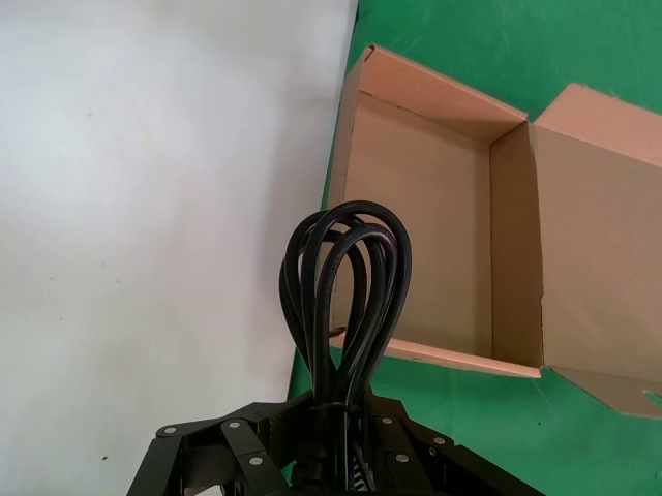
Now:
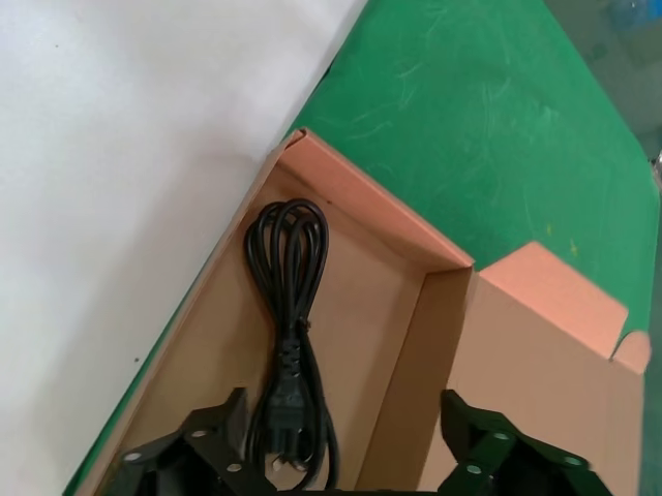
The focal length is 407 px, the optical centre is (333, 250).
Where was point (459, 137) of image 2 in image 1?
[480, 32]
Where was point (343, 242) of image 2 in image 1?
[418, 135]
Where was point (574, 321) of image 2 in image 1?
[632, 141]
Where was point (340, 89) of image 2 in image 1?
[373, 22]
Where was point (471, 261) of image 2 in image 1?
[525, 116]
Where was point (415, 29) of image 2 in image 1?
out of view
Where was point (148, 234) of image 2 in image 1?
[281, 165]
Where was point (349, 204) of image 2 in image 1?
[413, 102]
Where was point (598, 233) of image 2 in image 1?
[635, 78]
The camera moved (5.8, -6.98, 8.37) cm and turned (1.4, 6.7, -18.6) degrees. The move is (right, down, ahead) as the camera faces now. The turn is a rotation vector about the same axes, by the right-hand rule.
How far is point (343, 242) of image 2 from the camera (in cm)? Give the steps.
In image 1: (418, 135)
Lens distortion: small
With the camera's turn undone = (418, 135) rotated by (-1.4, -6.7, 18.6) degrees = (399, 172)
Disparity in y = 172 - 242 = -70 px
Pixels from centre = 172 - 250 = -78 px
Depth = (focal length * move down - pixels from centre * move ahead) / disparity = (407 * (-6.98) - (-78) * 8.37) / (-70) = (-2840.86 - (-652.86)) / (-70) = -2188 / (-70) = 31.3 cm
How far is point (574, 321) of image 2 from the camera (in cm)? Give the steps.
In image 1: (632, 141)
Lens distortion: small
With the camera's turn undone = (632, 141) rotated by (-1.4, -6.7, 18.6) degrees = (580, 245)
Disparity in y = 245 - 321 = -76 px
Pixels from centre = 245 - 250 = -5 px
Depth = (focal length * move down - pixels from centre * move ahead) / disparity = (407 * (-6.98) - (-5) * 8.37) / (-76) = (-2840.86 - (-41.85)) / (-76) = -2799.01 / (-76) = 36.8 cm
